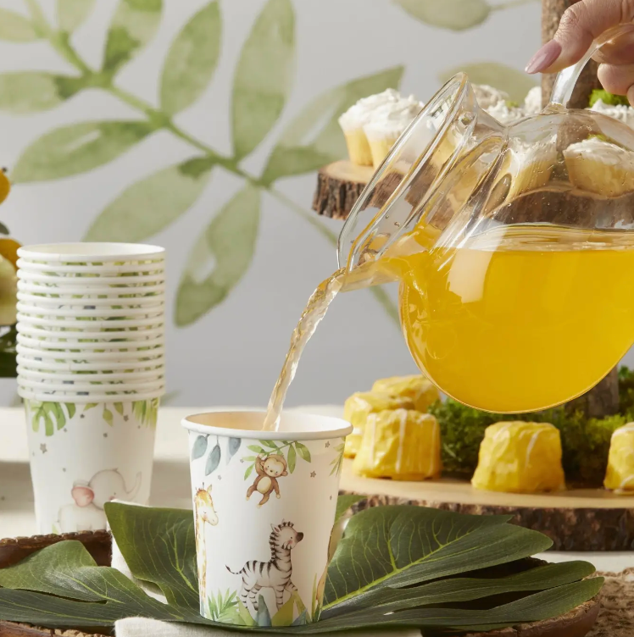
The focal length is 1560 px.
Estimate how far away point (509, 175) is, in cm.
68.7
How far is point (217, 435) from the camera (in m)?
0.647
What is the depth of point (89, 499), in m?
0.846
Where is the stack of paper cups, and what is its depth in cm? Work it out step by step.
Pixel: (91, 375)
Endpoints: (83, 528), (96, 243)
Size in pixels = √((96 − 83)² + (528 − 243)²) = 285 px
Actual size ≈ 15.3 cm
Depth = focal length × actual size ÷ size in pixels = 1560 × 15.3 ÷ 285 = 83.7 cm
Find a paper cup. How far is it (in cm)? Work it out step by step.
Pixel: (264, 511)
Endpoints: (264, 414), (274, 624)
Size in pixels = √((274 − 264)² + (624 − 414)²) = 210 px
Actual size ≈ 8.7 cm
Depth = focal length × actual size ÷ size in pixels = 1560 × 8.7 ÷ 210 = 64.6 cm
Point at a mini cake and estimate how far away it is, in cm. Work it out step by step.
Pixel: (519, 458)
Endpoints: (478, 462), (560, 455)
Size in pixels = √((560 − 478)² + (462 − 455)²) = 82 px
Actual size ≈ 4.8 cm
Depth = focal length × actual size ÷ size in pixels = 1560 × 4.8 ÷ 82 = 91.3 cm
